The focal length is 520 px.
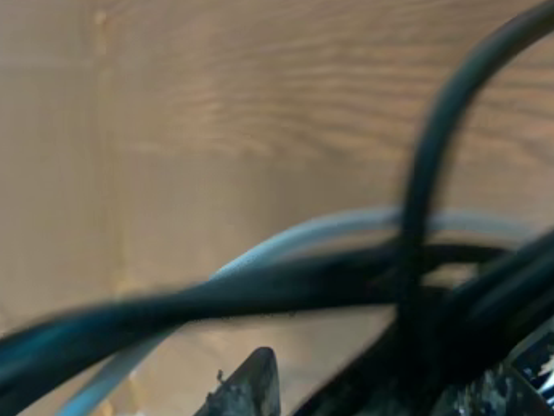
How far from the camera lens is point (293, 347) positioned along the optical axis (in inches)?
18.55

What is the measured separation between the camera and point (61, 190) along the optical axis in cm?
87.0

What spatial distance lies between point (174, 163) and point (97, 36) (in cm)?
33.6

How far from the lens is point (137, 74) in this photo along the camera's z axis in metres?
0.746

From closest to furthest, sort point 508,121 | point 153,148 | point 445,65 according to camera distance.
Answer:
1. point 508,121
2. point 445,65
3. point 153,148

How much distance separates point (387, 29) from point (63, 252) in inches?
28.05

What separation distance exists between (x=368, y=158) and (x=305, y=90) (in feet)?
0.291

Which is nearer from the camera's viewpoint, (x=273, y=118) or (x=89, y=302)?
(x=273, y=118)

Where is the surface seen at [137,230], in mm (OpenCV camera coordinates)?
(-205, 34, 824)

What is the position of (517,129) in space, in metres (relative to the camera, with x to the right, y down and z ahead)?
(0.124, -0.041, 0.253)

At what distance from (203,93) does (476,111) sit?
360 mm

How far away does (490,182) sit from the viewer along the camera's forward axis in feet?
0.891

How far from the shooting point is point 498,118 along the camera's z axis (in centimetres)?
26.2

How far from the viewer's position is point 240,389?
0.078 meters

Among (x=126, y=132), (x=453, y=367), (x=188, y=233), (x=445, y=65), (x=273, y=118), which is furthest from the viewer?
(x=126, y=132)

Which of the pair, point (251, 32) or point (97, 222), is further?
point (97, 222)

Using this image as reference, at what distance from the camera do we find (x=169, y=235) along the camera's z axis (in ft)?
2.331

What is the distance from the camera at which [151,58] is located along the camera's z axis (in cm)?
69.6

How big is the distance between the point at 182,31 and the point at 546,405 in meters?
0.600

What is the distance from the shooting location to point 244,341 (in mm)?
555

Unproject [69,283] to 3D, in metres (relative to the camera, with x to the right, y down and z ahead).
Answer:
(-0.326, 0.121, 0.895)

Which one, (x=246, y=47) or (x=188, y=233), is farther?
(x=188, y=233)
